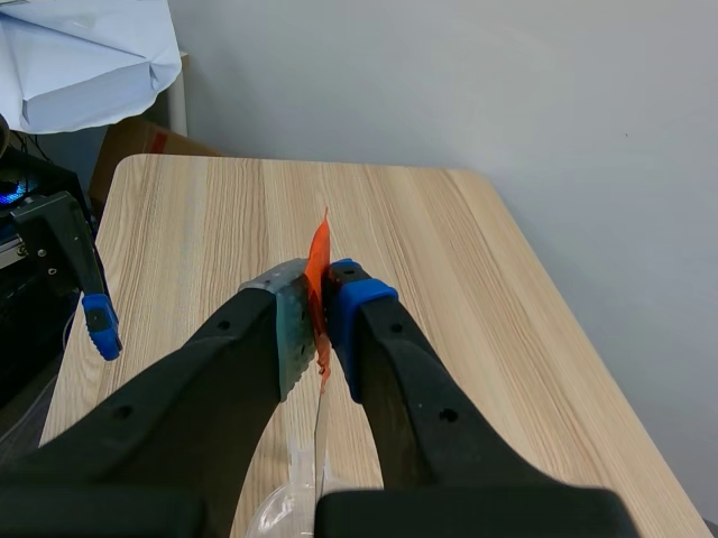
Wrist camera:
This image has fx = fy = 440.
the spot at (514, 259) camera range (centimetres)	64.3
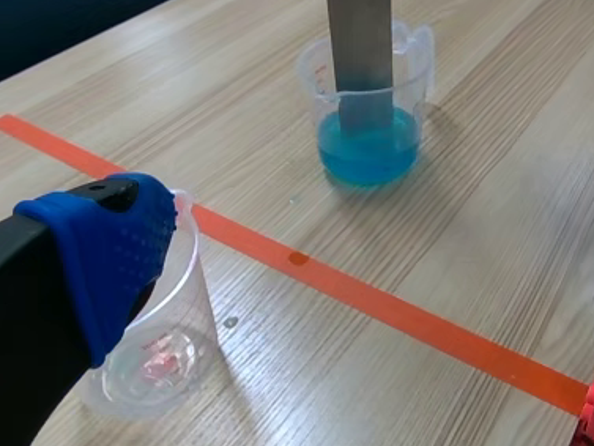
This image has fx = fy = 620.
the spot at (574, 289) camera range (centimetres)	35.3
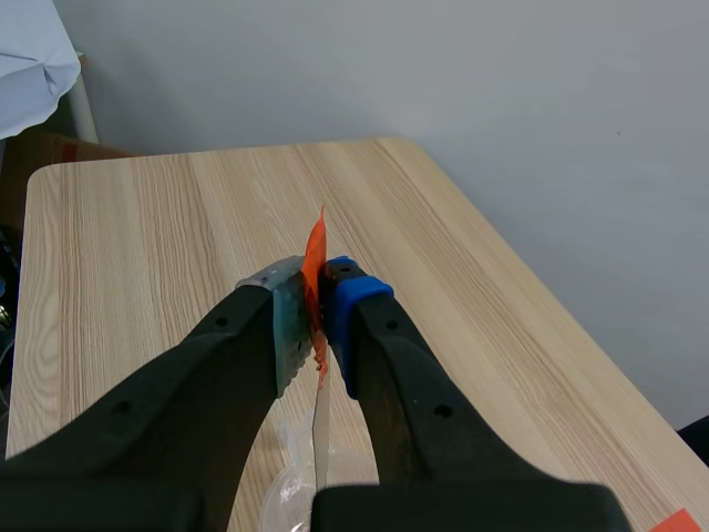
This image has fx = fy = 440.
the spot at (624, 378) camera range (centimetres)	49.9
